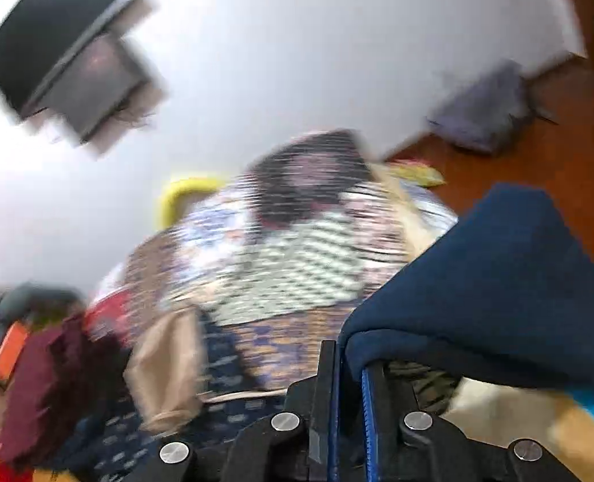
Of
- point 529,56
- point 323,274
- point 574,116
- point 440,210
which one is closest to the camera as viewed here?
point 323,274

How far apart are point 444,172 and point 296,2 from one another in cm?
86.0

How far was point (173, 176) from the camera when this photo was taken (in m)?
1.392

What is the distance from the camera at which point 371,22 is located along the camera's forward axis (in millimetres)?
1152

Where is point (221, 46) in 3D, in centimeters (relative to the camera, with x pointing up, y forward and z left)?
(71.6, 114.2, 29.9)

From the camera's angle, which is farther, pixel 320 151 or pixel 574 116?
pixel 574 116

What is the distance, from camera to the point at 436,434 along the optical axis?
0.064 m

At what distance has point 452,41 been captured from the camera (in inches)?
47.92

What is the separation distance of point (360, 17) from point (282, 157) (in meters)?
0.849

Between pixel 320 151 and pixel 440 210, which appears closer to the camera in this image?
pixel 440 210

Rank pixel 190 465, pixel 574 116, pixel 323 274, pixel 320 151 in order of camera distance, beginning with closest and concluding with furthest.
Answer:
pixel 190 465
pixel 323 274
pixel 320 151
pixel 574 116

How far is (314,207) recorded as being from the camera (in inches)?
24.14

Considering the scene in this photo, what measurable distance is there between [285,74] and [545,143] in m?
1.010

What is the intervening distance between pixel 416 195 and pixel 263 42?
933 millimetres

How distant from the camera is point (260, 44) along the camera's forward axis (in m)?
1.161

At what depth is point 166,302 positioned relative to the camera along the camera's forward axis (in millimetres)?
645

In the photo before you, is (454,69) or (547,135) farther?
(454,69)

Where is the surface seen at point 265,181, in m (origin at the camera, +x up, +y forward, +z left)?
(0.117, 0.689, 0.064)

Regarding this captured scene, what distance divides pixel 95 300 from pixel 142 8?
102.0 cm

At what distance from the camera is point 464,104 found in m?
1.133

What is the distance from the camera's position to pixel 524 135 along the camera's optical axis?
111.8 centimetres

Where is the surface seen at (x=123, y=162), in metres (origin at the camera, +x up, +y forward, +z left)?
(0.330, 1.314, 0.724)

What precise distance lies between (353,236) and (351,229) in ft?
0.061
